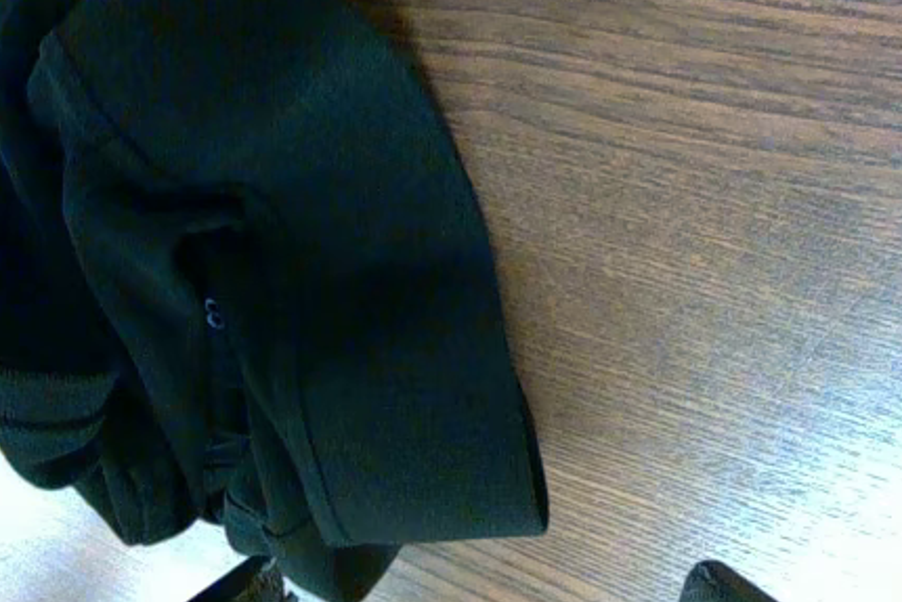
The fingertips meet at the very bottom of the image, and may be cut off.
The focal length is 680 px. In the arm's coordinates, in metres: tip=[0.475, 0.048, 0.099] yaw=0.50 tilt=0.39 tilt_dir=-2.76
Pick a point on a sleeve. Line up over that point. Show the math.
Sleeve: at (282, 284)
Going straight down, the gripper lands at: (632, 336)
Error right in the picture ≈ -0.100 m
Error up in the picture ≈ 0.009 m
Picture right, in the arm's axes = (cos(yaw), sin(yaw)) = (cos(0.50), sin(0.50)) = (0.878, 0.479)
Picture up, in the arm's axes = (-sin(yaw), cos(yaw)) = (-0.479, 0.878)
Move = error right × picture right + error up × picture up = -0.100 × (0.878, 0.479) + 0.009 × (-0.479, 0.878) = (-0.092, -0.040) m
New position = tip + move = (0.475, 0.048) + (-0.092, -0.040) = (0.383, 0.008) m
Distance to move = √((-0.092)² + (-0.040)²) = 0.100 m
Already lined up (within 0.02 m)? 0.100 ≥ 0.02, so no
